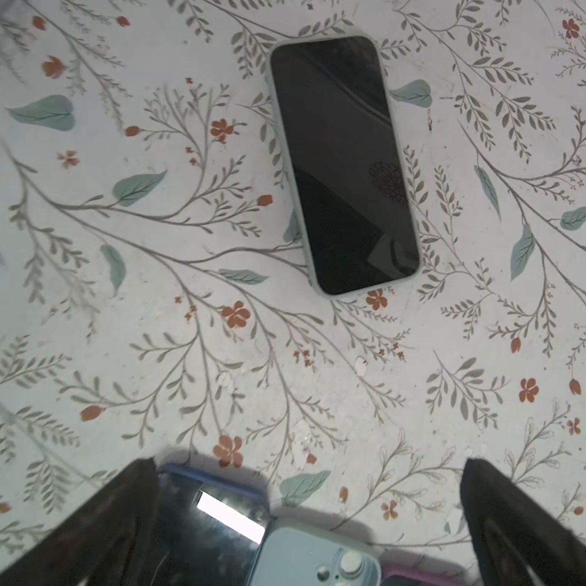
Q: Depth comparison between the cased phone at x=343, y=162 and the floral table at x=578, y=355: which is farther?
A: The floral table.
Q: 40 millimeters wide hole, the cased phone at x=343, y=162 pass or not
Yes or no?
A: No.
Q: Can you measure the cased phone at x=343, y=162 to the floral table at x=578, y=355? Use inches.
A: 8.6 inches.
